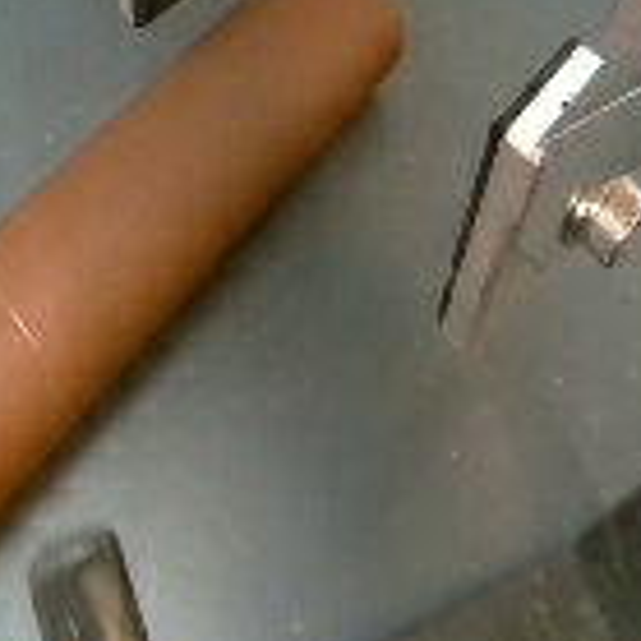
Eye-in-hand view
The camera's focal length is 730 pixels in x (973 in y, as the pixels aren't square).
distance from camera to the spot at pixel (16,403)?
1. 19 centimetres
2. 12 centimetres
2
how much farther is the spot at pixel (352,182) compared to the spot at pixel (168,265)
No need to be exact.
3 centimetres
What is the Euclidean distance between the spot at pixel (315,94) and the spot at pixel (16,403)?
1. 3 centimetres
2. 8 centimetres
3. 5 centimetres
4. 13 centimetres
2
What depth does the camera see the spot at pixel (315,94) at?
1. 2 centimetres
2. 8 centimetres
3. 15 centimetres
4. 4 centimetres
3
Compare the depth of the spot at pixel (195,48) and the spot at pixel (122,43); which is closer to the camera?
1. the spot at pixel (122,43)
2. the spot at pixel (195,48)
2
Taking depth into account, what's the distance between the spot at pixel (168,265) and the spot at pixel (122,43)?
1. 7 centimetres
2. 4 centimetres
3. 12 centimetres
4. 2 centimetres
1
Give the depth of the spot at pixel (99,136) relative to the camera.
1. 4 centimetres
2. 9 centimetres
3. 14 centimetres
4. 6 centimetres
3
